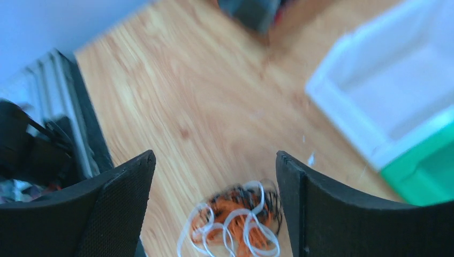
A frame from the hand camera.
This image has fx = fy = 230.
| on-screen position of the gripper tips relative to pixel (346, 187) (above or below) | Above |
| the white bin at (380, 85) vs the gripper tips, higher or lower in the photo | Higher |
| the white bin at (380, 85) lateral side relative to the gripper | Right |
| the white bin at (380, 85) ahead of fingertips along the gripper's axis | 0.143 m |
